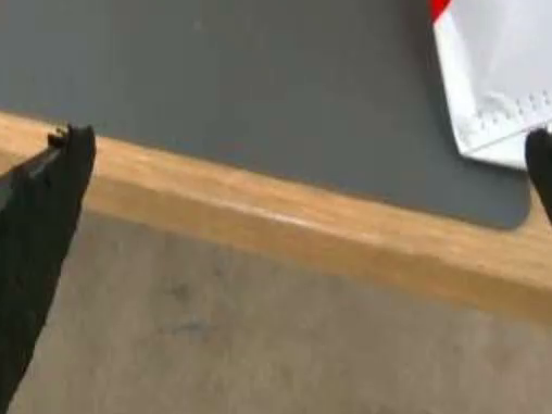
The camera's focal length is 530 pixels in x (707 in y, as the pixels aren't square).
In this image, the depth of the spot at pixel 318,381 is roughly 0.975 metres.
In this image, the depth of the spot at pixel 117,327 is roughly 0.966 metres.
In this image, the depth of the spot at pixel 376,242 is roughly 0.220 metres.
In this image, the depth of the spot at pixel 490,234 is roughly 0.225 metres.
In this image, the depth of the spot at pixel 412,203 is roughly 0.231 metres.
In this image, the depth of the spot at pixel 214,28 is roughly 0.269 metres.
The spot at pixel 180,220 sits 0.222 metres from the camera.
